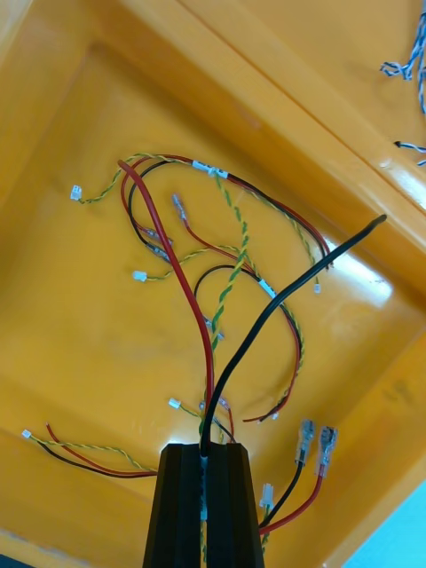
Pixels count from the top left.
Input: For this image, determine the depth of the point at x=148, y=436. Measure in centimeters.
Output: Maybe 27.3 centimeters.
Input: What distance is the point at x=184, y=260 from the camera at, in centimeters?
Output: I'd say 23.7 centimeters.
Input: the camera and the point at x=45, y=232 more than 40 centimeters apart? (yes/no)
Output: no
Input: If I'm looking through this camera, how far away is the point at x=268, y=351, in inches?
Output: 10.3 inches, roughly.
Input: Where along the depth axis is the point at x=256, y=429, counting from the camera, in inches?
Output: That's 11.0 inches.
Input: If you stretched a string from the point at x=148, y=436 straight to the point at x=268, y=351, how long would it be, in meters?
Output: It comes to 0.115 meters.
